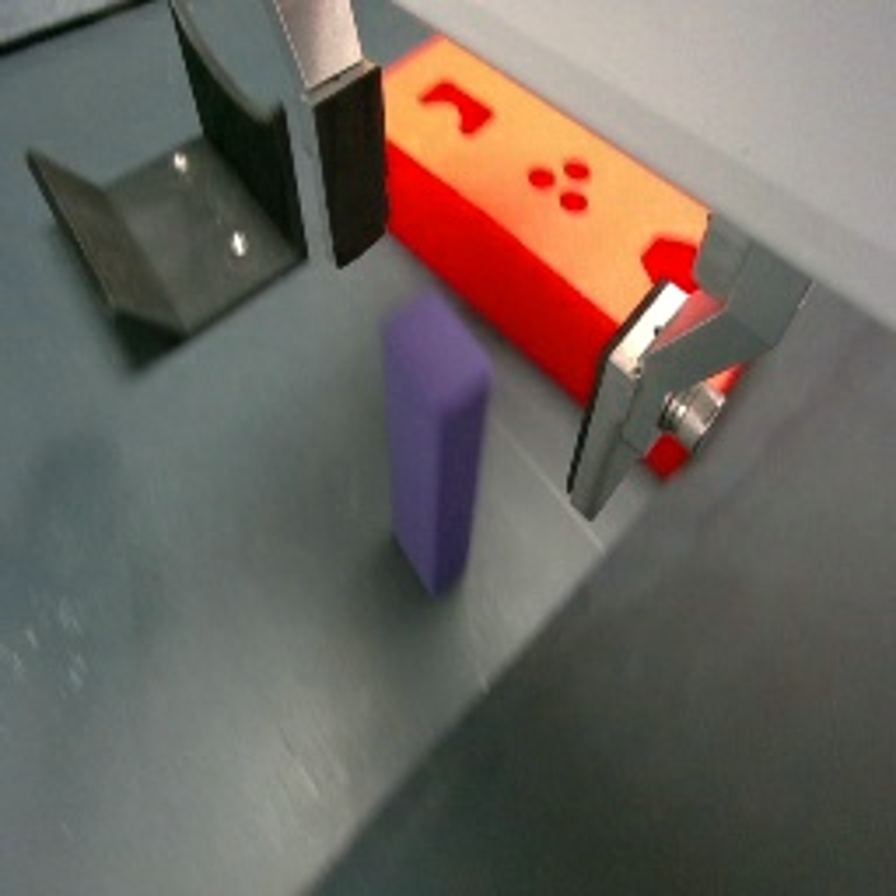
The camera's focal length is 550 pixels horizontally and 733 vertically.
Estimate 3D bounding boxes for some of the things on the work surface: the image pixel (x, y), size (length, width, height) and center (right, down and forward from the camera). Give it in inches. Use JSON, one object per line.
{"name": "purple rectangular block", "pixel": [439, 379], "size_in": [1.3, 0.9, 4.0], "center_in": [-0.2, 0.3, 8.0]}

